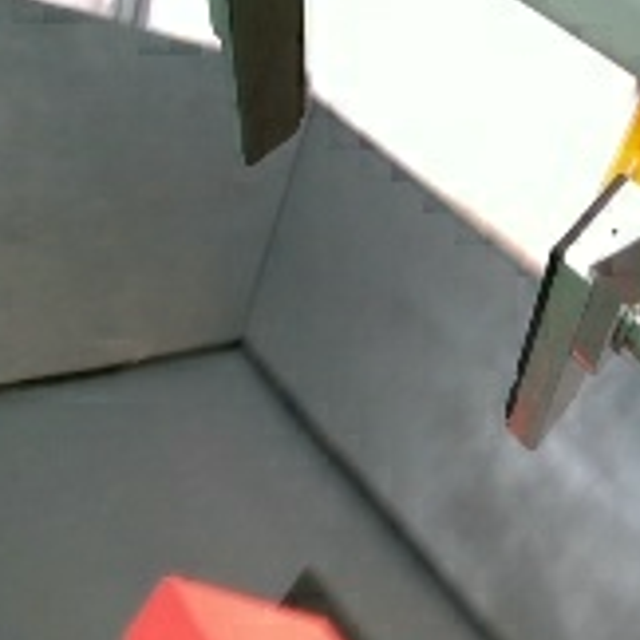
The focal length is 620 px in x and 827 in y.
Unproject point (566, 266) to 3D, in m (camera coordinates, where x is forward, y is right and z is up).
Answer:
(0.100, 0.040, 0.007)

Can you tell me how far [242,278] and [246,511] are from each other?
0.195 m

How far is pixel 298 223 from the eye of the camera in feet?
1.974

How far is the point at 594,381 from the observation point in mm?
471

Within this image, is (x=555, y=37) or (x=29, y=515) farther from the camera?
(x=555, y=37)

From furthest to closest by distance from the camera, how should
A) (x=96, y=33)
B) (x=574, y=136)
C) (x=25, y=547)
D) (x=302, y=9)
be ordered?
(x=574, y=136)
(x=96, y=33)
(x=25, y=547)
(x=302, y=9)

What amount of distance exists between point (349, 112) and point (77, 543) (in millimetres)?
525

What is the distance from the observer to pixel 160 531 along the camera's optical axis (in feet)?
1.263

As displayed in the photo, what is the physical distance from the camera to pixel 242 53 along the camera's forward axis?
0.146 metres

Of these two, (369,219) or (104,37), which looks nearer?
(104,37)

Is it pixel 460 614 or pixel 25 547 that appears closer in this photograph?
pixel 25 547

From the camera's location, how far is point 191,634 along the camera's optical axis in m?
0.202

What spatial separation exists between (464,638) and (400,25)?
51.3 centimetres

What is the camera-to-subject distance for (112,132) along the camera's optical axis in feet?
1.621

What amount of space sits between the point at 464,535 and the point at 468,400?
0.083 metres

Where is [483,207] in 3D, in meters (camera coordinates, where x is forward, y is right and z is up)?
(0.631, 0.168, 0.086)

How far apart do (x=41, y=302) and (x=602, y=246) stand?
0.414 meters

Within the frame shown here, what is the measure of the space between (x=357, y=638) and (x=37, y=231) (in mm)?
301

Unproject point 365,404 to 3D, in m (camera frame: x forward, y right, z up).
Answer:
(0.507, 0.038, -0.053)

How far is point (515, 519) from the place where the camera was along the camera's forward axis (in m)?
0.441

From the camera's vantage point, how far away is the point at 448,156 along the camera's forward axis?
2.188 ft

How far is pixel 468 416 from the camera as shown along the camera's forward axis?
0.482m

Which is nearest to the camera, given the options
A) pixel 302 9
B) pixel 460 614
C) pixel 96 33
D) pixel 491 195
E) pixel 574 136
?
pixel 302 9
